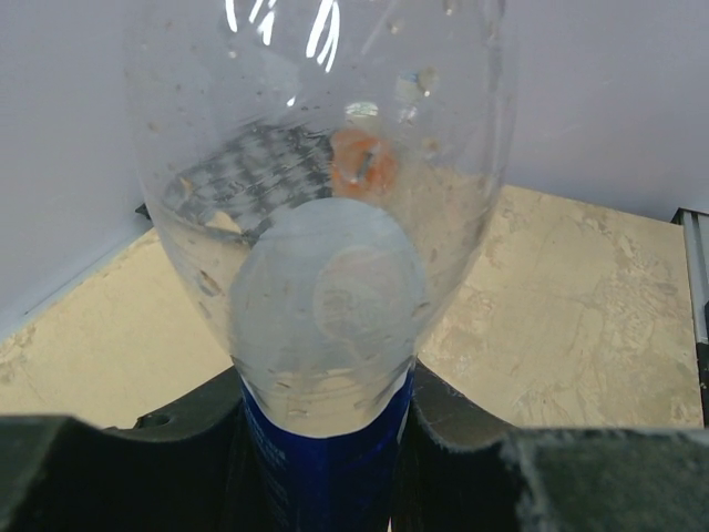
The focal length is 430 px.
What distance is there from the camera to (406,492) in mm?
86

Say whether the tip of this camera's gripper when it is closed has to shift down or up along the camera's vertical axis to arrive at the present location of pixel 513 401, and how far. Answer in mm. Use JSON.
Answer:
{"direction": "down", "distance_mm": 106}

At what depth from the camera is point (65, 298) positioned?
20.79 inches

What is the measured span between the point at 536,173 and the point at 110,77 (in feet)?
2.066

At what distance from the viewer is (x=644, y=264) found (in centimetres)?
56.3

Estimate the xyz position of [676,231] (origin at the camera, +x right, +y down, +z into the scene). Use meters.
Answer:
(0.453, -0.055, 0.614)

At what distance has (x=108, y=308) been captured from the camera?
51.4 cm

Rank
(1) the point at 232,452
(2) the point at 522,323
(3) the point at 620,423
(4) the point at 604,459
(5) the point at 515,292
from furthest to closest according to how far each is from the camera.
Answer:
(5) the point at 515,292 > (2) the point at 522,323 > (3) the point at 620,423 > (1) the point at 232,452 > (4) the point at 604,459

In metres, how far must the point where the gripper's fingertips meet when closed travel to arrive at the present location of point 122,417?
0.365

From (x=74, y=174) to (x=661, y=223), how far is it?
0.811 m

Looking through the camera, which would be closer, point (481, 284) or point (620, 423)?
point (620, 423)

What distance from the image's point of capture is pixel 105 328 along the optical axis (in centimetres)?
49.3

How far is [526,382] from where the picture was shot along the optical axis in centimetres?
43.7

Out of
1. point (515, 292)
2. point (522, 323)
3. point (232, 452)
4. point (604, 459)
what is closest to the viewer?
point (604, 459)

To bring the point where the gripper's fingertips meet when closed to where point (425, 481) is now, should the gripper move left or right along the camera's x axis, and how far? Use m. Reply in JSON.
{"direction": "right", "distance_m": 0.018}

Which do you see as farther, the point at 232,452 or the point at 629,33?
the point at 629,33

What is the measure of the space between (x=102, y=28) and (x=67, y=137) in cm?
14.2

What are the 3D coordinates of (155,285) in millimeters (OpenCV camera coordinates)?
(-260, 20, 542)

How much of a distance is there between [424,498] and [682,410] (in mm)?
470

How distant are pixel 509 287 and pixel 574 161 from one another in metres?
0.265

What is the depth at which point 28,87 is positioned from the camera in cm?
47.0

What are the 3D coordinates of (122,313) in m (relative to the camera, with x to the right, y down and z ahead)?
(-0.284, 0.052, 0.510)

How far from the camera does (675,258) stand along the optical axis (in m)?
0.572

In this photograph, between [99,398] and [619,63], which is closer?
[99,398]

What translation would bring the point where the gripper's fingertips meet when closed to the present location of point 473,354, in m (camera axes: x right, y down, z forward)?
(0.129, 0.067, 0.316)

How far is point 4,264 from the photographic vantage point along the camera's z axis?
495 mm

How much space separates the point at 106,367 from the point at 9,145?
0.267m
